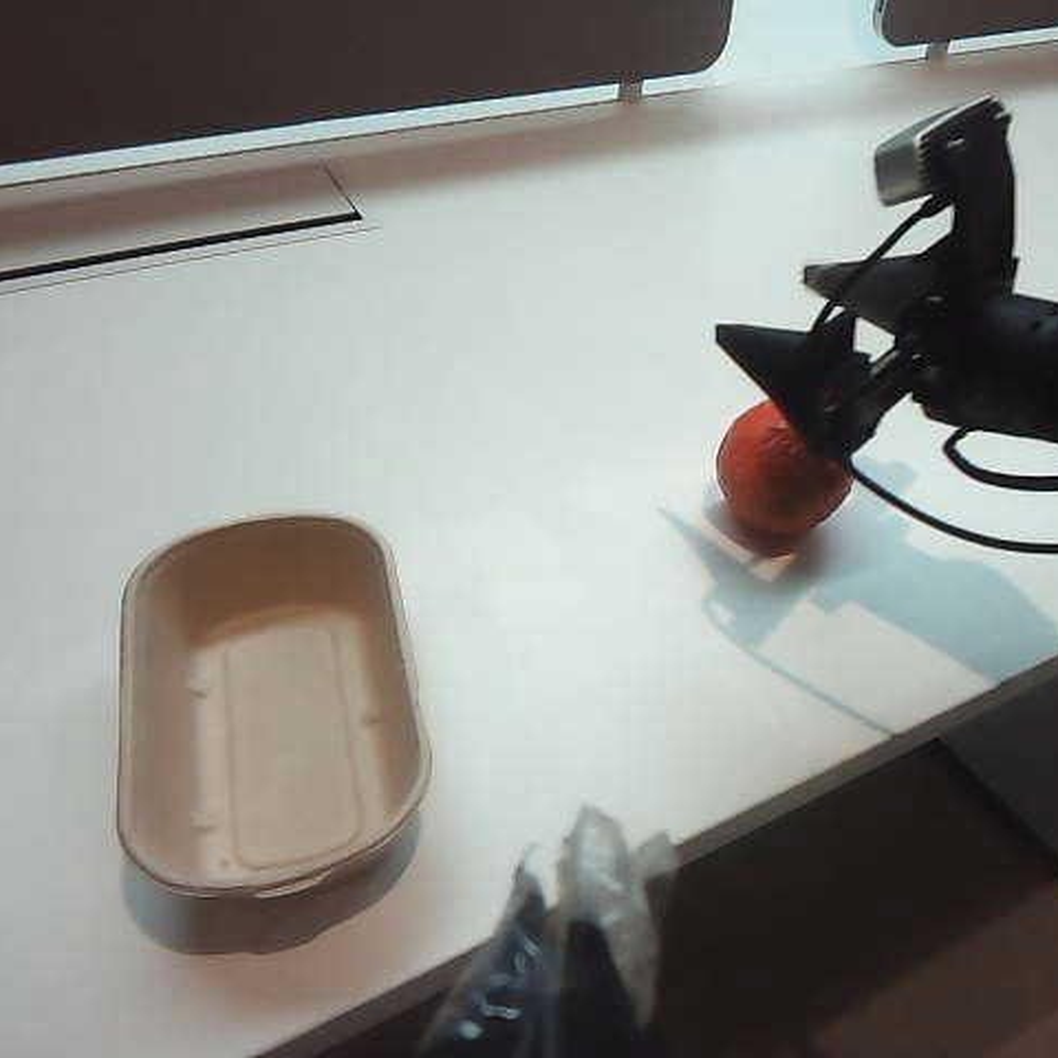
Side to side, the width of the oblong lunchbox is about 0.116 m.
The span of the oblong lunchbox along its longest direction is 0.181 m.
The direct distance between the orange at (781, 479) and the oblong lunchbox at (267, 717) works out to 0.277 m.
